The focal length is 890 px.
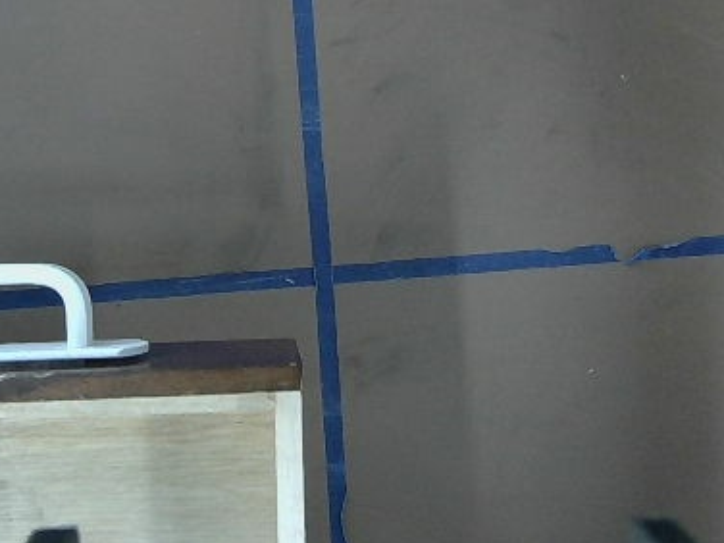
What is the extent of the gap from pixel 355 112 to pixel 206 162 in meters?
0.081

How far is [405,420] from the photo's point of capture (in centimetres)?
48.6

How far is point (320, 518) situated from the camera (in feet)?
1.607

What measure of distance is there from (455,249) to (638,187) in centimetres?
10.1

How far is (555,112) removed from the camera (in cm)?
46.9

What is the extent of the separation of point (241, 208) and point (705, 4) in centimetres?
26.3

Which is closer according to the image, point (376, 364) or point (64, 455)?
point (64, 455)

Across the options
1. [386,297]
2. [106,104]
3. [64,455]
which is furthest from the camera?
[386,297]

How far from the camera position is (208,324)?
46.8 cm

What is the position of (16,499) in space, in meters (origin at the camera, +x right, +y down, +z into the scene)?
(-0.135, 0.089, 0.345)

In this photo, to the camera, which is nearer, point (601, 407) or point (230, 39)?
point (230, 39)

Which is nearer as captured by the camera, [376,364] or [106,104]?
[106,104]

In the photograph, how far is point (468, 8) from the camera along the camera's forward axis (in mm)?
457

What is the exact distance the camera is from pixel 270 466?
35.0 centimetres

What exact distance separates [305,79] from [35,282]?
0.198 meters

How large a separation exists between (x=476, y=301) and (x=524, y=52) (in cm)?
13.2

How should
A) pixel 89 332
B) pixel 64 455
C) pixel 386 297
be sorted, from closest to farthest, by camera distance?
pixel 89 332, pixel 64 455, pixel 386 297

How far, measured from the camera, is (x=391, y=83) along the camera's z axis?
18.06 inches

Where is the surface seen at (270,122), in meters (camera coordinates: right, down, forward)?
(-0.047, -0.077, 0.455)

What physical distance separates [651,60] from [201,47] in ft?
0.768

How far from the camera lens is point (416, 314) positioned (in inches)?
18.84

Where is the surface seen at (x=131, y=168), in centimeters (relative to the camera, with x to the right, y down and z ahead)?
(-11.9, -5.3, 45.2)

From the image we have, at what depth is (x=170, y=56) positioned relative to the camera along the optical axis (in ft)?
1.461
